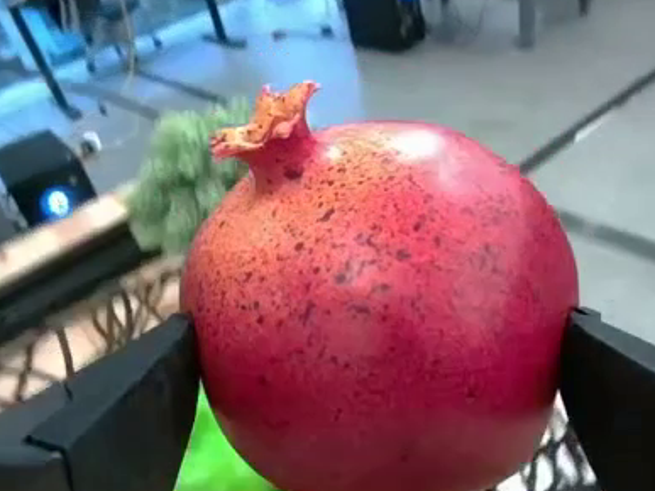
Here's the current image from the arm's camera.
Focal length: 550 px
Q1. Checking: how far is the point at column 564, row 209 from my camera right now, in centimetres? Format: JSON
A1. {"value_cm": 175}

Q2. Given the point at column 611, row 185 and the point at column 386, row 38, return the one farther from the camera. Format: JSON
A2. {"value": "point at column 386, row 38"}

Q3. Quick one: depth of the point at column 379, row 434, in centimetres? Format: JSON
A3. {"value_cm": 9}

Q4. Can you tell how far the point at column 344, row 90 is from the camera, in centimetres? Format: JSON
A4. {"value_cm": 296}

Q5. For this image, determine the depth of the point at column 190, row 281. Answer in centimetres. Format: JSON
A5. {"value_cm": 10}

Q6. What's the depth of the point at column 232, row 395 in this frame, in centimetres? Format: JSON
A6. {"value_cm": 9}

